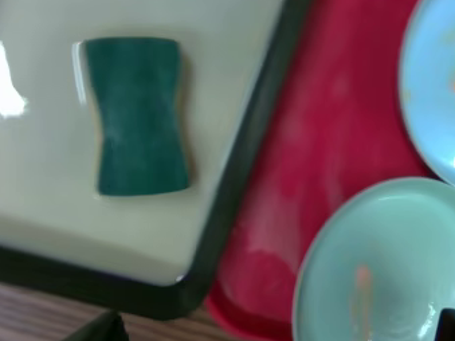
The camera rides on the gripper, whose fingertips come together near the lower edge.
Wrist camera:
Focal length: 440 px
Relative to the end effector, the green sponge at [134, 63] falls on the left.
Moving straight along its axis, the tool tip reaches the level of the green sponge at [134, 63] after 0.18 metres.
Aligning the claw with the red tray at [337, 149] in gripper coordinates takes 0.04 metres right and 0.05 metres down.
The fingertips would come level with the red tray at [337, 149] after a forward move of 0.22 metres.
